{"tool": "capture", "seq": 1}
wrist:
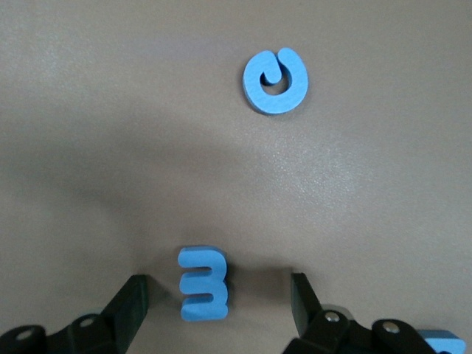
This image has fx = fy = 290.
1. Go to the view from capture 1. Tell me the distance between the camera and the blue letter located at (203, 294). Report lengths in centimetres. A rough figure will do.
15 cm
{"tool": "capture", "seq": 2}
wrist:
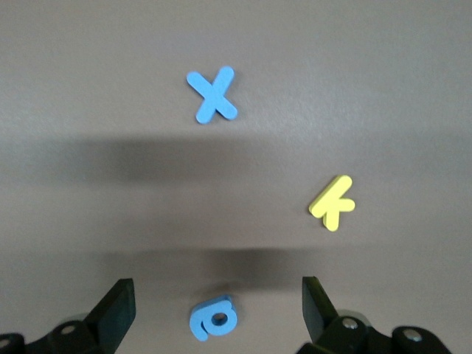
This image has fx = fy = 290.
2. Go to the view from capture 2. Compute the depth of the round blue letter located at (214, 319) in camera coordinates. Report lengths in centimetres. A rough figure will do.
20 cm
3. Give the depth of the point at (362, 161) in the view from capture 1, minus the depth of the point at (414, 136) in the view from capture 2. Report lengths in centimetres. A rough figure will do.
-3 cm
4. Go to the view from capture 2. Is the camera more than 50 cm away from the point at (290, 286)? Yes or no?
no
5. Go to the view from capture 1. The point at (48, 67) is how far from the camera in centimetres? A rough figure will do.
14 cm
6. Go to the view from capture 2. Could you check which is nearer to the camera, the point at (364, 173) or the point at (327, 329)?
the point at (327, 329)
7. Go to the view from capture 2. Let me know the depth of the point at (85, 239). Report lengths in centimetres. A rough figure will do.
19 cm
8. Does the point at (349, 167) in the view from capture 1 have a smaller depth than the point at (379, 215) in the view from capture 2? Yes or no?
yes
